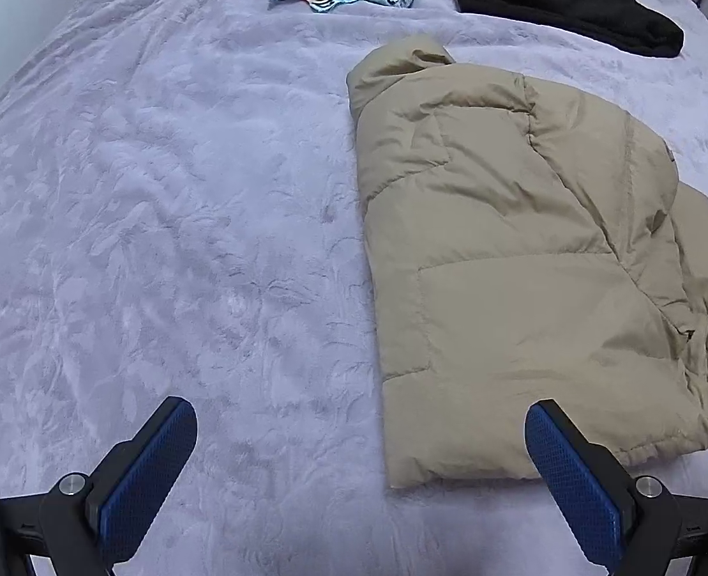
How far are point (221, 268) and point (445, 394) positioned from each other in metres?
0.219

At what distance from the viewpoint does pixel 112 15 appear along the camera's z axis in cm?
52.3

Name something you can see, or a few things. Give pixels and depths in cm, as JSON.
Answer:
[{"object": "lavender plush bedspread", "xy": [131, 233], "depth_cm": 34.7}]

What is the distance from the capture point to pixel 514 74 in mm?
263

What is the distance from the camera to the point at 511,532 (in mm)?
226

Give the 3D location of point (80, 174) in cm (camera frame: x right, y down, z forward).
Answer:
(-33.0, -13.6, 38.1)

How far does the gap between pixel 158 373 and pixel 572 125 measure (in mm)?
370

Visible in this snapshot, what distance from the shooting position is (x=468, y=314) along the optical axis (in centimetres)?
21.6

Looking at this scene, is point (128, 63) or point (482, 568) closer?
point (482, 568)

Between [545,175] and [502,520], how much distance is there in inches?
9.45

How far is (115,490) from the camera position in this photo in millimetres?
66

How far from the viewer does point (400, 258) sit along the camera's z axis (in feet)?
0.826

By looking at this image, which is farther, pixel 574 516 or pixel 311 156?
pixel 311 156

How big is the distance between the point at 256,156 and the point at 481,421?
32.1cm

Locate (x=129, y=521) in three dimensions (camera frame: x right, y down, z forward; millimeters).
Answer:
(-51, 52, 67)

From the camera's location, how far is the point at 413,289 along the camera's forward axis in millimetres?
243

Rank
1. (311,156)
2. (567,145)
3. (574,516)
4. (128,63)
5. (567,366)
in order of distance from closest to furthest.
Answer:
(574,516) → (567,366) → (567,145) → (311,156) → (128,63)

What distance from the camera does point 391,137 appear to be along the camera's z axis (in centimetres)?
28.3
